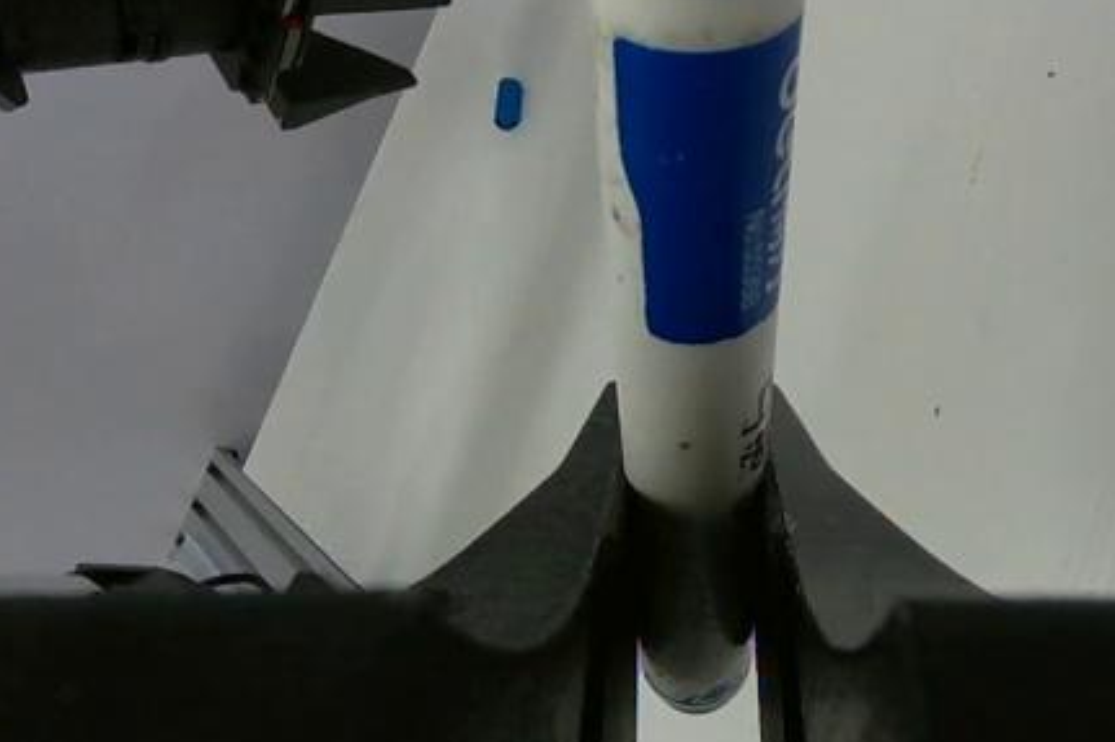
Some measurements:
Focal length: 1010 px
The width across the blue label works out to 1 cm.
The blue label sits 7 cm from the camera.
